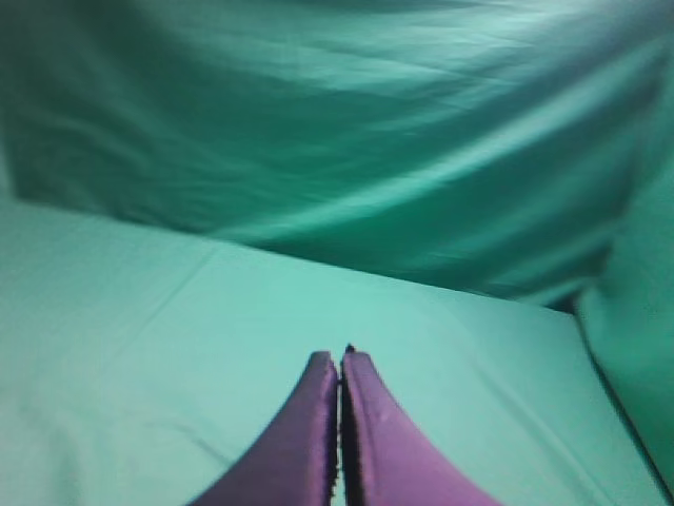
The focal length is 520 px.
the wrinkled green backdrop at pixel column 337, row 138 distance from viewpoint (inches): 25.6
lens-to-surface at column 199, row 278 distance (inches): 27.5
the surface at column 429, row 146 z distance from camera (inches): 24.4
estimated depth of the surface at column 156, row 32 (inches): 25.8
farther target (the surface at column 635, row 194, the surface at column 261, row 181): surface at column 261, row 181
